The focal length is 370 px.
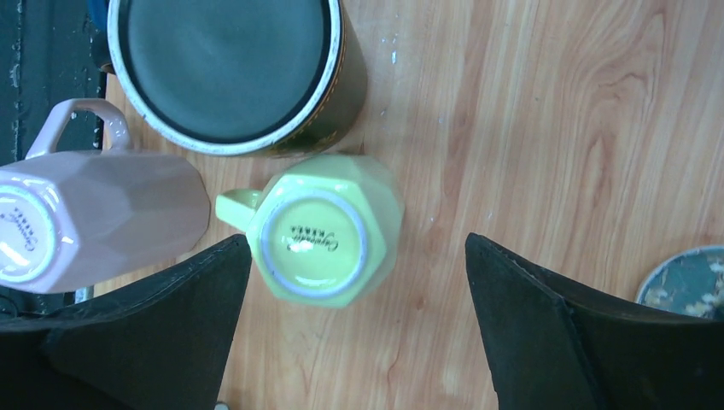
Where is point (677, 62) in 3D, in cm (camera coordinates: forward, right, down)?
(23.3, 20.5, -9.0)

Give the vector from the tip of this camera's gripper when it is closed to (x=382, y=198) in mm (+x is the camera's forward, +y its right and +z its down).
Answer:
(19, 17, -20)

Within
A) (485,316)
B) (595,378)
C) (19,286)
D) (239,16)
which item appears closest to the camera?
(595,378)

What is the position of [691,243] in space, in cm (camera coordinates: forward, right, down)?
(24.5, 22.5, 2.8)

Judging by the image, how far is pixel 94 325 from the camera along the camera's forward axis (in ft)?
0.217

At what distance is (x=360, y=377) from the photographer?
0.281 m

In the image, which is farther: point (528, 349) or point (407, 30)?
point (407, 30)

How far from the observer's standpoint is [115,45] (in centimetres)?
15.3

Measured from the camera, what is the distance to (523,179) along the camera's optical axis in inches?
9.89

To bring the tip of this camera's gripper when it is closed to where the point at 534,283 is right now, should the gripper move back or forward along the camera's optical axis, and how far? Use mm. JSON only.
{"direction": "back", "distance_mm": 54}

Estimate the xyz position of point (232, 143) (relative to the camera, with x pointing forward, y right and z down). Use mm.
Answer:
(156, -54, -25)

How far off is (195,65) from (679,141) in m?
0.293

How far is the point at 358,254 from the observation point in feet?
0.506

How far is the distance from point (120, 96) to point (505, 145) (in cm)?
28.3

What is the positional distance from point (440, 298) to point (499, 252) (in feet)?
0.509

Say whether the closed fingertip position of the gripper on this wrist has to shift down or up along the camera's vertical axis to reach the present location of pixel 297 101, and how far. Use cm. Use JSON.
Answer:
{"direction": "up", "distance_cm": 6.0}

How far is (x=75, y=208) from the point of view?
0.571ft

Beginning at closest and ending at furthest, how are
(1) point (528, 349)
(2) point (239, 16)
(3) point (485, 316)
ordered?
(1) point (528, 349), (3) point (485, 316), (2) point (239, 16)

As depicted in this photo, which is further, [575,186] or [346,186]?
[575,186]

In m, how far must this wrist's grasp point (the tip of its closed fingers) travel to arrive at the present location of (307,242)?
0.018

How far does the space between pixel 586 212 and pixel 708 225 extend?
0.077m

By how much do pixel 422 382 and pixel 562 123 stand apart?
211 mm

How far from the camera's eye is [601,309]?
0.254ft

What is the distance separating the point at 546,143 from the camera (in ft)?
0.810

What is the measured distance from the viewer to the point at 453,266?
0.263m

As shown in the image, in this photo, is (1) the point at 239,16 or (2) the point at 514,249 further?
(2) the point at 514,249

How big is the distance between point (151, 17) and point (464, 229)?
0.217 m
